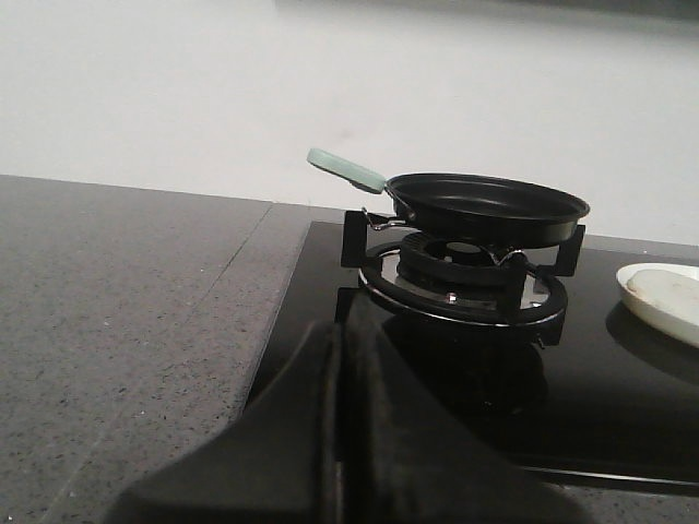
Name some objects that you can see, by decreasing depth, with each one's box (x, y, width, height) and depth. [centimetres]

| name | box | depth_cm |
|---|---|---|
| black frying pan | [308, 148, 282, 100] | 49.3 |
| white plate | [617, 263, 82, 84] | 41.1 |
| black gas stove | [109, 212, 590, 312] | 9.5 |

